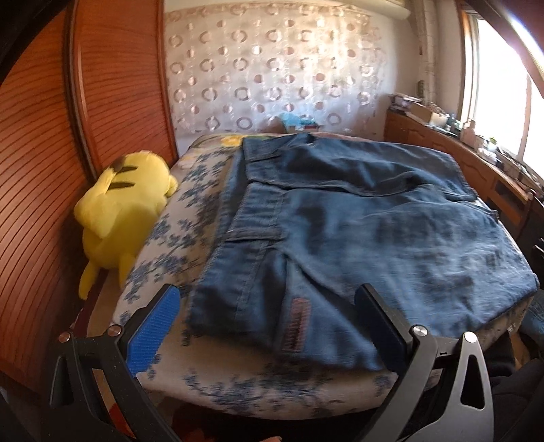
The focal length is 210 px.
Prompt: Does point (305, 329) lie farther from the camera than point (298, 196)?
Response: No.

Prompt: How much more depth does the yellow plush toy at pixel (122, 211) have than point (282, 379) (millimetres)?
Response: 307

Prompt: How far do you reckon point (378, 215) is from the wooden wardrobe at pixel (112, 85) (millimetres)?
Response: 894

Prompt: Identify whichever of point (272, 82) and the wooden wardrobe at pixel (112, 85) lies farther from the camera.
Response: point (272, 82)

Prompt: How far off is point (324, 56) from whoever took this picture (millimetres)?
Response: 1449

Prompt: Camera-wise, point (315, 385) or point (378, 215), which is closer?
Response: point (315, 385)

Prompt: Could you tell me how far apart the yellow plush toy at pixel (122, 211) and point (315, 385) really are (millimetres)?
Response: 514

